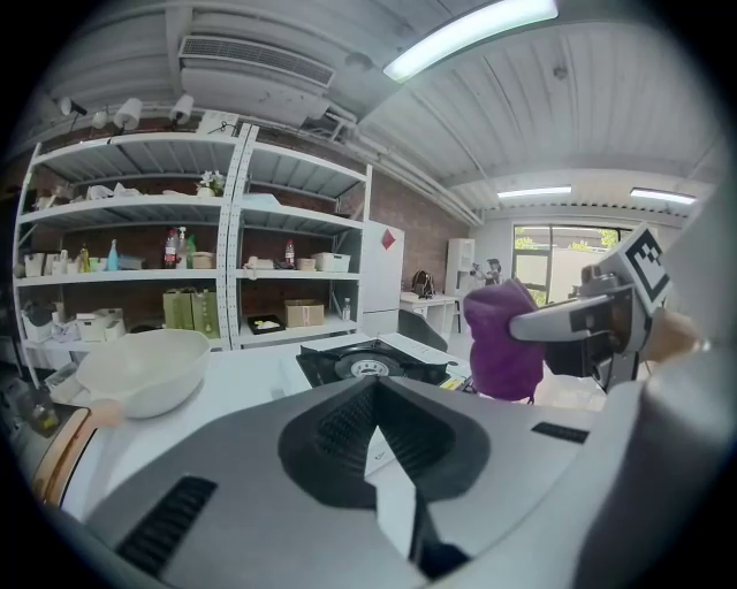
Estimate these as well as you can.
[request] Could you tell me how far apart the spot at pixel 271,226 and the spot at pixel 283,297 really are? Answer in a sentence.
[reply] The spot at pixel 271,226 and the spot at pixel 283,297 sit about 0.71m from each other.
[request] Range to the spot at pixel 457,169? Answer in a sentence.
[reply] The spot at pixel 457,169 sits 2.42m from the camera.
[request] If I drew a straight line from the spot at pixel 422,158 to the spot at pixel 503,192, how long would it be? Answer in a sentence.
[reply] The distance from the spot at pixel 422,158 to the spot at pixel 503,192 is 1.48m.
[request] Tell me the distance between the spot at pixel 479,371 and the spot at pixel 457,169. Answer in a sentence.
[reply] The spot at pixel 479,371 and the spot at pixel 457,169 sit about 3.44m from each other.
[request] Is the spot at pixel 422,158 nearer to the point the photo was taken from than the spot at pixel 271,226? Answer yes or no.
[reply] no
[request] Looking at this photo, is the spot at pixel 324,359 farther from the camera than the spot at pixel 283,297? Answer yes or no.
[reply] no
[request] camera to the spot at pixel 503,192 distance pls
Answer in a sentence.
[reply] The spot at pixel 503,192 appears at a camera distance of 2.24m.
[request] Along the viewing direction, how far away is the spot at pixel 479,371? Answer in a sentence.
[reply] Measured from the camera, the spot at pixel 479,371 is 0.18m away.
